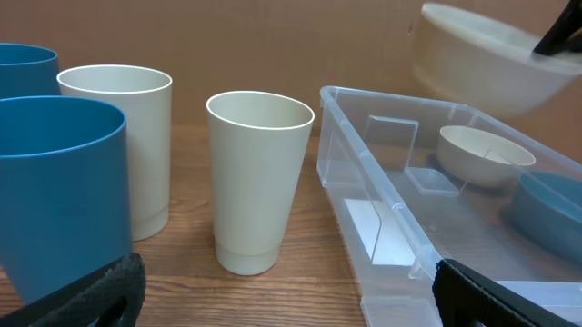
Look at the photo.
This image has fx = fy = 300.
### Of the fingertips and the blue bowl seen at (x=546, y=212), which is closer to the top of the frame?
The blue bowl seen at (x=546, y=212) is closer to the top edge than the fingertips.

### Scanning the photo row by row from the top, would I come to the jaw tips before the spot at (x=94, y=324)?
Yes.

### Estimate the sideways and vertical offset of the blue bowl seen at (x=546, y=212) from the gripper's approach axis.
The alignment correction needed for the blue bowl seen at (x=546, y=212) in the end effector's frame is 322 mm to the right and 144 mm down.

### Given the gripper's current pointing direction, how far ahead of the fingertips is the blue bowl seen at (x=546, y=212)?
Ignoring sideways offset, the blue bowl seen at (x=546, y=212) is ahead of the fingertips along the gripper's axis by 235 mm.

